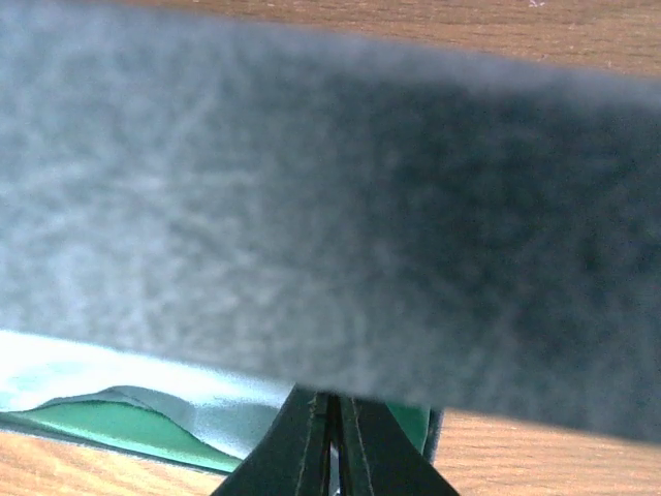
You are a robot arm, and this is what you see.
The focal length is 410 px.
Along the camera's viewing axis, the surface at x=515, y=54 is 3.6 in out.
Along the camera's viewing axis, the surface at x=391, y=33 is 3.6 in out.
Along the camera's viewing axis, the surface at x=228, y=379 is 3.7 in out.
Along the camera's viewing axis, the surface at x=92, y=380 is 3.9 in out.
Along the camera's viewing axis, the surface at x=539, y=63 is 3.6 in out.
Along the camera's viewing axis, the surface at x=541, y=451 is 4.2 in out.
